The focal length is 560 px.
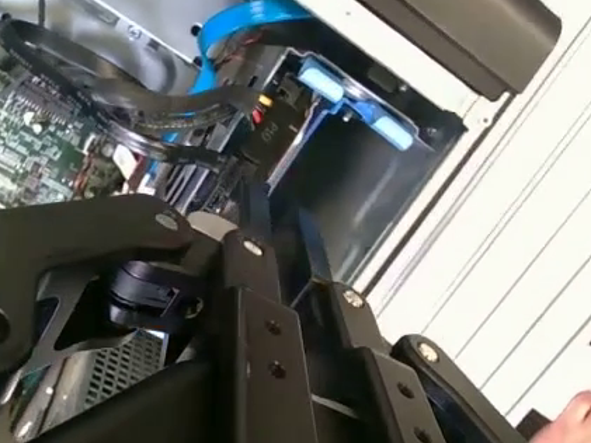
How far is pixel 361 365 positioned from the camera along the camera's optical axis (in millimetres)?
100

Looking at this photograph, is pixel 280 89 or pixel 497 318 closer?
pixel 280 89

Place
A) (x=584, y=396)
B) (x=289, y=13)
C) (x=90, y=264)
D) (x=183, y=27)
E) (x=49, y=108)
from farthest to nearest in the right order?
1. (x=584, y=396)
2. (x=49, y=108)
3. (x=183, y=27)
4. (x=289, y=13)
5. (x=90, y=264)

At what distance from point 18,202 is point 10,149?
0.032 m

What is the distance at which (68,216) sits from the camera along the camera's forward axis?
0.316 feet

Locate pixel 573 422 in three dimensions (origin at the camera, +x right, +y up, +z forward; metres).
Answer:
(0.304, -0.221, 0.622)

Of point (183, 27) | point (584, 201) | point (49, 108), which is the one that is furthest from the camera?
point (584, 201)

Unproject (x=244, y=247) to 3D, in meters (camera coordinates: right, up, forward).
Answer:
(-0.011, -0.006, 0.123)

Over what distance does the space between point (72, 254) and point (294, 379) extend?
1.62 inches

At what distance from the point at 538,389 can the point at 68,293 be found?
47.2cm

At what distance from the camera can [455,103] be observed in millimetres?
196

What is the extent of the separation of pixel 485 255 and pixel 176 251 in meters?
0.347

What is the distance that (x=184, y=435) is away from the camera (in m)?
0.073

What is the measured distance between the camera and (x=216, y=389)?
0.083 meters

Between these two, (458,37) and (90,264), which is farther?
(458,37)

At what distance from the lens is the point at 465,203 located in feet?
1.322

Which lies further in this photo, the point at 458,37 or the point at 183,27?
the point at 183,27

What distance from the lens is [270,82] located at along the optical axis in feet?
0.641

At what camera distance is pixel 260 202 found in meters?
0.154

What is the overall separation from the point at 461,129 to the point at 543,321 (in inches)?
11.90

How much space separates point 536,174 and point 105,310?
36.9cm

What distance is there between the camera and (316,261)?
0.141 m

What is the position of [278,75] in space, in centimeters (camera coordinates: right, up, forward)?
(-0.6, 5.1, 19.6)
